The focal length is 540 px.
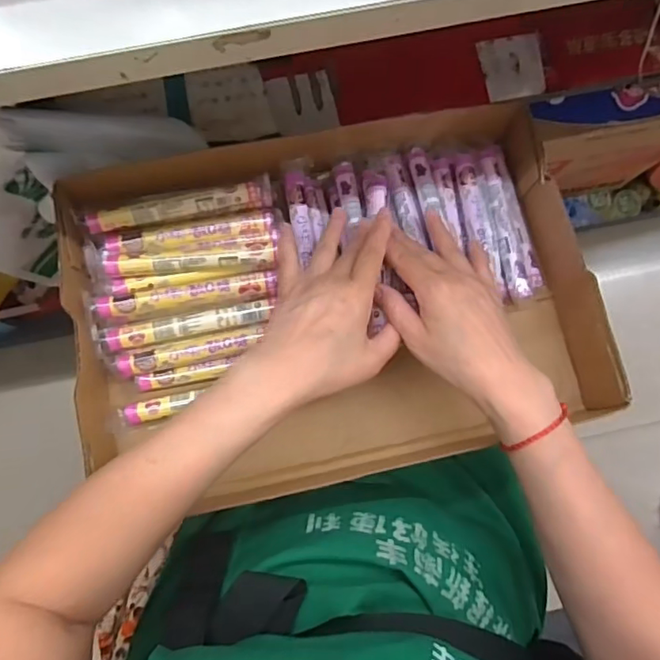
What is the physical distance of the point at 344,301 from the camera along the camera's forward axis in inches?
14.99

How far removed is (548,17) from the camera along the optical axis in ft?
1.987

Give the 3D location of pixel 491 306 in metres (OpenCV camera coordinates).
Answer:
(0.114, -0.017, 0.384)

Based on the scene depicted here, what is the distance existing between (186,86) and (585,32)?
45.0cm

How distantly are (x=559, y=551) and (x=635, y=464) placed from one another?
936mm

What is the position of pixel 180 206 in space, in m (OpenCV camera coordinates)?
(-0.125, -0.104, 0.452)

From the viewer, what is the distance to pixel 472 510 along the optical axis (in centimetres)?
45.6

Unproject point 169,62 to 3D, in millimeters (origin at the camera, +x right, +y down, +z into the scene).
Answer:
(-77, -129, 261)

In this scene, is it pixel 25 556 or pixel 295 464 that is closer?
pixel 25 556

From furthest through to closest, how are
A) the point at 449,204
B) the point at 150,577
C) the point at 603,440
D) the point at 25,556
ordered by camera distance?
the point at 603,440 > the point at 449,204 > the point at 150,577 > the point at 25,556

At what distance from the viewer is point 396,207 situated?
0.477 m

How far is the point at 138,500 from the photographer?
1.024 ft

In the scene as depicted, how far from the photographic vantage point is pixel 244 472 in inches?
17.08

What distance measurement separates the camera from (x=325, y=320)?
370 mm

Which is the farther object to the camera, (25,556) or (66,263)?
(66,263)

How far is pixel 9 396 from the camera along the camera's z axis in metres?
1.252

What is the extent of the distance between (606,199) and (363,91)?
2.271 ft

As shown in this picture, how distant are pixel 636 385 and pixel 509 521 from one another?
2.801ft

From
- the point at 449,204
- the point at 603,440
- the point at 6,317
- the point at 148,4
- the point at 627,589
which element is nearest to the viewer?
the point at 148,4

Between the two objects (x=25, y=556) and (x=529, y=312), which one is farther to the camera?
(x=529, y=312)

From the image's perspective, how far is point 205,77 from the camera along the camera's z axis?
593 mm

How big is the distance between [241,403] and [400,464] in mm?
179

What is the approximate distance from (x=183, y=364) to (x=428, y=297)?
0.668 feet
